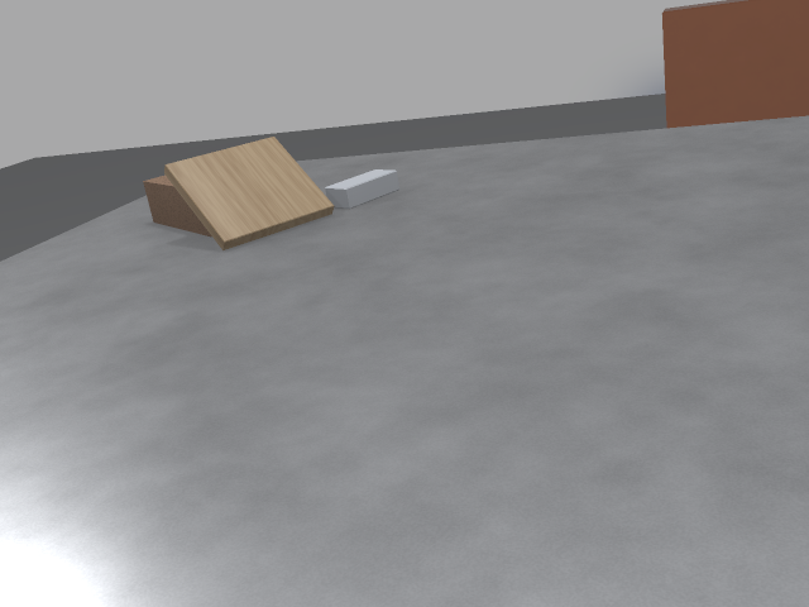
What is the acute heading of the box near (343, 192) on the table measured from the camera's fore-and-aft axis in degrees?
46

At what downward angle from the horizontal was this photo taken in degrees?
20

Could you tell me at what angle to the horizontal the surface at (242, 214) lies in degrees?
37

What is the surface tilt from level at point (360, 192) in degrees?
90

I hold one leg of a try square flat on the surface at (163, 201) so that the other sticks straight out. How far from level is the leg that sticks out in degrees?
0

